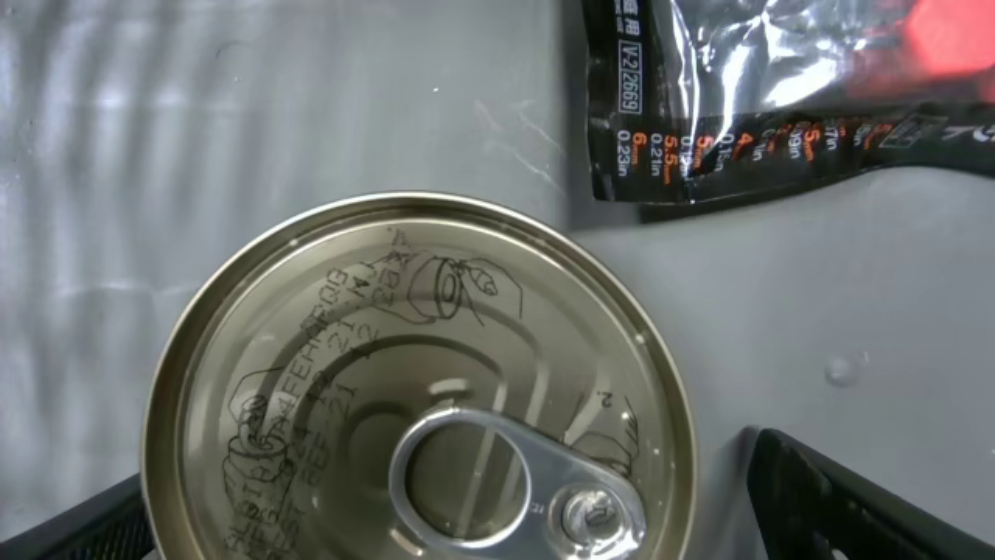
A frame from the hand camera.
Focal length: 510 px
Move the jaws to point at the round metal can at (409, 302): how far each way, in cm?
left: 1.1; up: 4.1
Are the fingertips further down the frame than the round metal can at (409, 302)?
yes
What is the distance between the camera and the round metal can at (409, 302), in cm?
6.6
